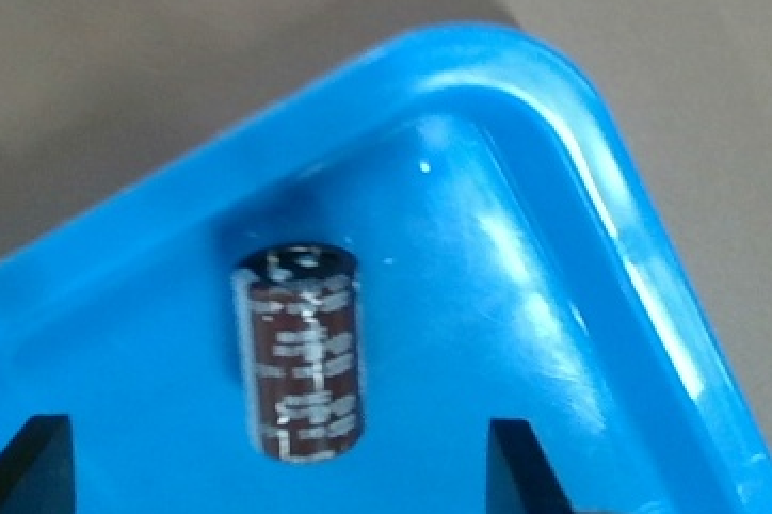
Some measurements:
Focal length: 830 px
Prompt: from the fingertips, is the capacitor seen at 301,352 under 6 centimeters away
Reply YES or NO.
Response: YES

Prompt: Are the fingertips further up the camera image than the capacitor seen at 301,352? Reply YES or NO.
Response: NO

